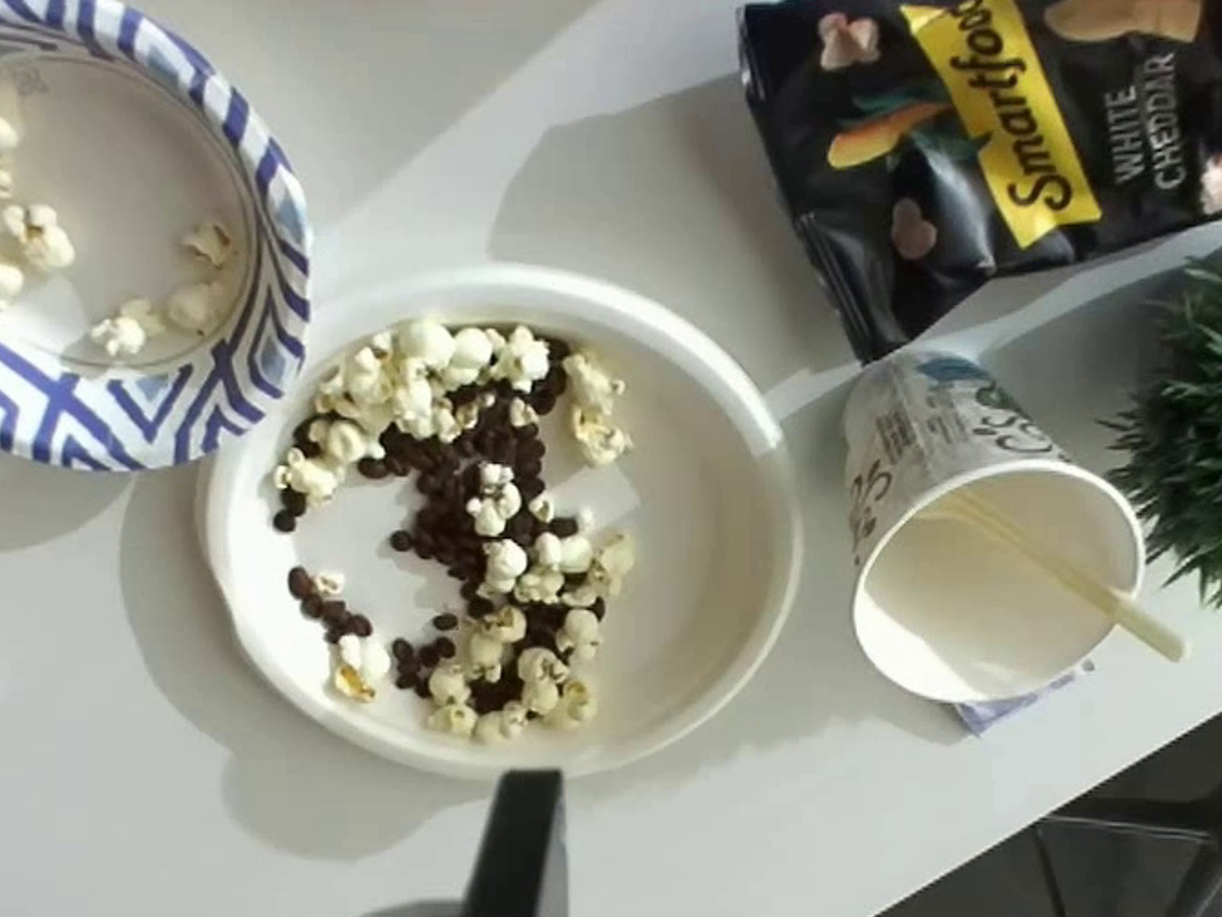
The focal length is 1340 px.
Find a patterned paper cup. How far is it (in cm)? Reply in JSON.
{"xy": [910, 448], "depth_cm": 41.8}
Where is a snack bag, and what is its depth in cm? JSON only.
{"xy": [1020, 119], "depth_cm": 40.8}
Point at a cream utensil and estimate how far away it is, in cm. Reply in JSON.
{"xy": [1116, 612], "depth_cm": 41.4}
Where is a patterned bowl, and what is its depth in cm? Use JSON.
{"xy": [50, 413], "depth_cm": 44.7}
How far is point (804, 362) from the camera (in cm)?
48.2
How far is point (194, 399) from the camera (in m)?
0.450
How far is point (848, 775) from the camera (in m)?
0.604
